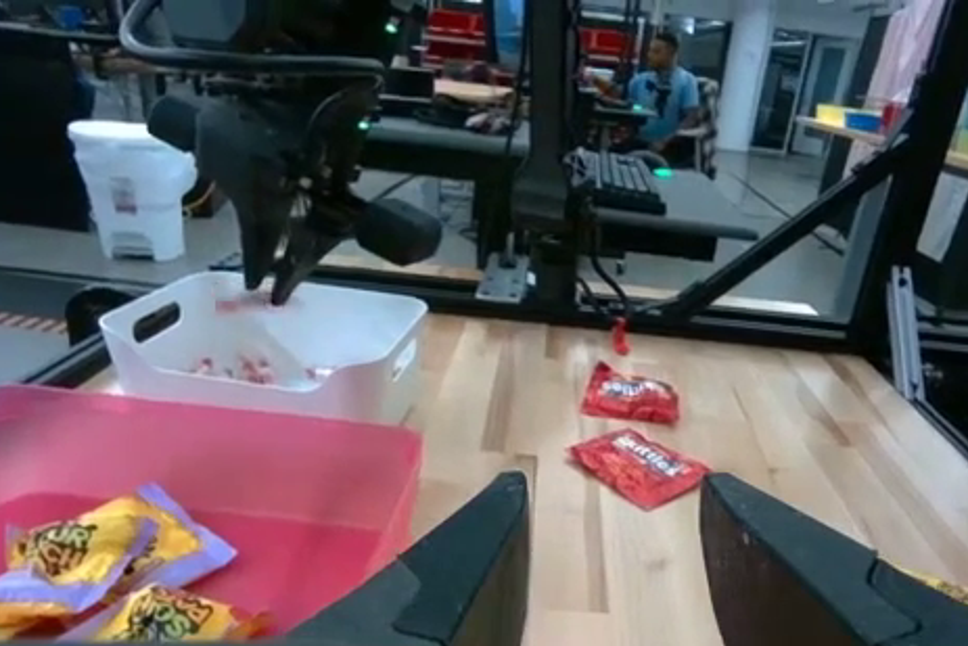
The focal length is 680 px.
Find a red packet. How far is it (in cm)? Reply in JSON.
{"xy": [640, 469], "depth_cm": 49.1}
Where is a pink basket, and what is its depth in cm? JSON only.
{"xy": [28, 452], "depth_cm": 39.1}
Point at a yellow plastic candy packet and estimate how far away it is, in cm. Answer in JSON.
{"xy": [162, 615], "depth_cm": 28.5}
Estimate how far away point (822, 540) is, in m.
0.079
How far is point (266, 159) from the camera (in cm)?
35.5
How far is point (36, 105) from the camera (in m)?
3.433
